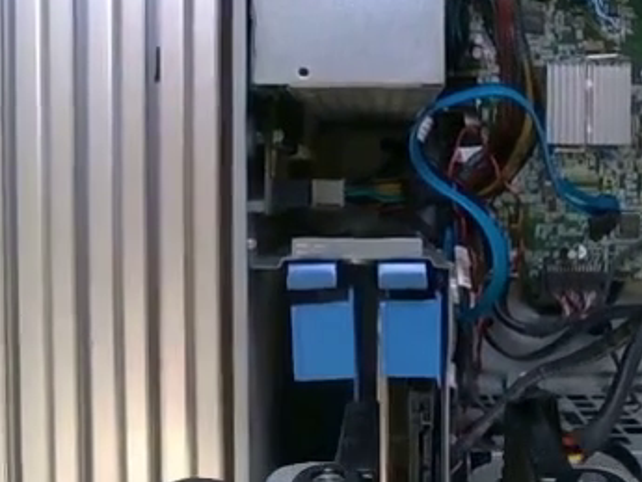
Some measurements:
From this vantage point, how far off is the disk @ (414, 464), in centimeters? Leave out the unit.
26.0

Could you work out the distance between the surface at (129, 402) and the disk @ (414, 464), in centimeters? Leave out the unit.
20.6

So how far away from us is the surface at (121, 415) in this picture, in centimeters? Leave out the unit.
41.6

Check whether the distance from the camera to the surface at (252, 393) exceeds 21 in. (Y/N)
N.

